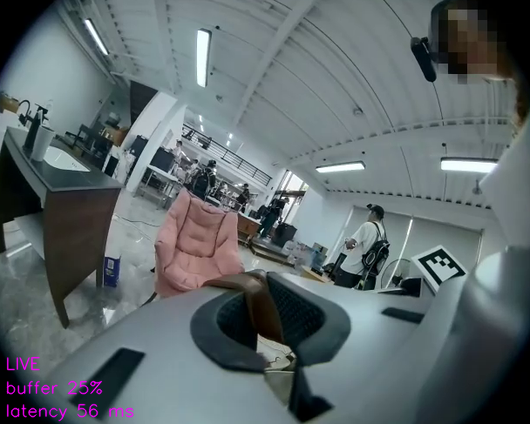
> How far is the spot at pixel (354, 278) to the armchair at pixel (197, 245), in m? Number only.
1.75
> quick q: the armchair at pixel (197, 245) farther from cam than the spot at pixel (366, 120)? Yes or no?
no
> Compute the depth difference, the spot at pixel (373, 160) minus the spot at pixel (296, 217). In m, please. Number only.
-3.16
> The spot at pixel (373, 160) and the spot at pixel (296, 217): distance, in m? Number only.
3.47
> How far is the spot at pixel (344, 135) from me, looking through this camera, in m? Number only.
1.89
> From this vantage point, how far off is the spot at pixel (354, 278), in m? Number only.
1.31
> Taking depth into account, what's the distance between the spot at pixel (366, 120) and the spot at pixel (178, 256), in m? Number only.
2.71
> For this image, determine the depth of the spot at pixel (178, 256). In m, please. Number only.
0.83
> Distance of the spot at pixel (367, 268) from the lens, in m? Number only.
1.22
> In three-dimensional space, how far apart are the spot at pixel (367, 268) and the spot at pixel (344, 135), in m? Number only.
2.10
